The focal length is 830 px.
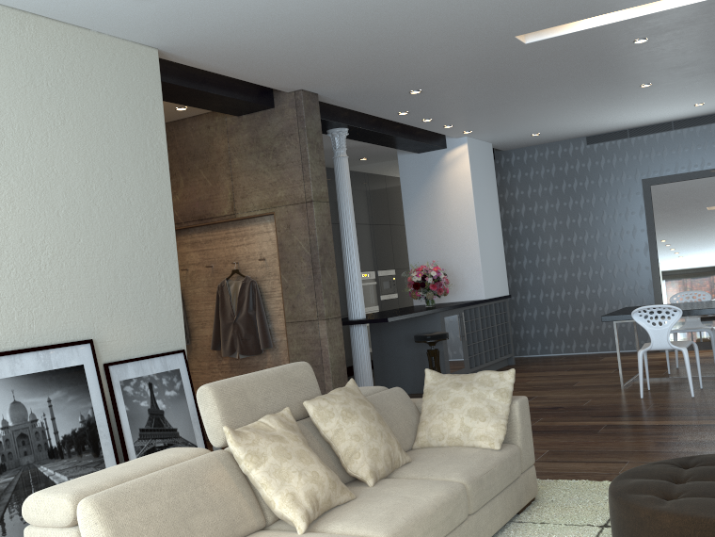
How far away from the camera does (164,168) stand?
548 cm

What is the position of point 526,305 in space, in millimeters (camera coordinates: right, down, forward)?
(2431, 533, 12074)

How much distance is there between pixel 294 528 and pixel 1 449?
172 centimetres

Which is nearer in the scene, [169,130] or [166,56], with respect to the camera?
[166,56]

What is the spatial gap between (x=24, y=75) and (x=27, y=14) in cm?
36

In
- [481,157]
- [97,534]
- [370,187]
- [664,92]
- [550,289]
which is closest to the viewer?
[97,534]

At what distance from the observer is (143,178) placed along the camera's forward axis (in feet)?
17.4

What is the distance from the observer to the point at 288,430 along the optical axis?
350 centimetres

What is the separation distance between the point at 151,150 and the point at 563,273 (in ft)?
25.4

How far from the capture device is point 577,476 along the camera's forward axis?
5101 millimetres

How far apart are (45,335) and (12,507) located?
0.91 meters

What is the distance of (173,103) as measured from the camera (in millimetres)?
6670

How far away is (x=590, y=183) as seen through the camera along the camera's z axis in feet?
38.0

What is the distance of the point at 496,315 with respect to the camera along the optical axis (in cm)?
1101

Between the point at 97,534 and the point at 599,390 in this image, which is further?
the point at 599,390

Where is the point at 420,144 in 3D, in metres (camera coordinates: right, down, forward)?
(0.76, -1.50, 10.10)

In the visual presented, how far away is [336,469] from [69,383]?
5.53ft

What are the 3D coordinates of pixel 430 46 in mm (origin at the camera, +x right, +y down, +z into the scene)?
(545, -1656, 6205)

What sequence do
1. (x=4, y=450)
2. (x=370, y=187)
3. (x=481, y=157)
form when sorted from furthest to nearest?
(x=370, y=187) > (x=481, y=157) > (x=4, y=450)

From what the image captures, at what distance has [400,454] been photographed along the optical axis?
4039 millimetres

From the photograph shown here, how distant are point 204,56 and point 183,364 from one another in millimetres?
2152

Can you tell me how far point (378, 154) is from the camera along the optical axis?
11.2 metres
